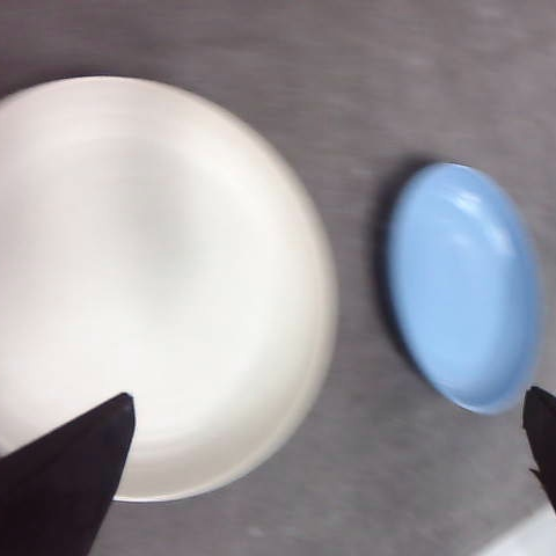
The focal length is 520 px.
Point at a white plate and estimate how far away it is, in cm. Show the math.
Position in the image: (127, 279)
Edges: (144, 81), (144, 500)
Size in the image = 500 - 81 = 419 px
Real size: about 20.3 cm
Distance = focal length * real size / size in the image = 520 * 20.3 / 419 = 25.2 cm
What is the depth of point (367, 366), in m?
0.37
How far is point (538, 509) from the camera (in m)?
0.50
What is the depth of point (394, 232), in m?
0.39
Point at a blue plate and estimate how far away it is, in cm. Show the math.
Position in the image: (465, 284)
Edges: (456, 165), (456, 404)
Size in the image = 404 - 165 = 239 px
Real size: about 19.3 cm
Distance = focal length * real size / size in the image = 520 * 19.3 / 239 = 42.0 cm
